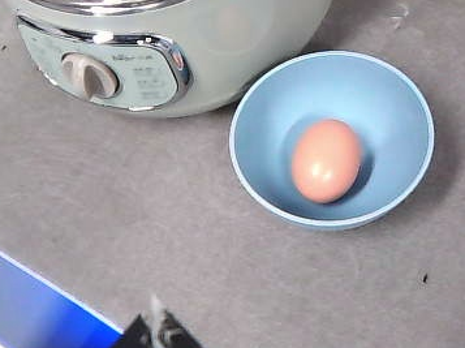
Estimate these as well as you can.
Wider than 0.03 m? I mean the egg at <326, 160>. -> Yes.
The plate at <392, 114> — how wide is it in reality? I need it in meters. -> 0.119 m.
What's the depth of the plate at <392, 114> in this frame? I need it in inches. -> 15.1 in.
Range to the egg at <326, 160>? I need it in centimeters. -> 37.4 cm.
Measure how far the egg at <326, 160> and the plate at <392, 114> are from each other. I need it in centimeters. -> 5.6 cm.
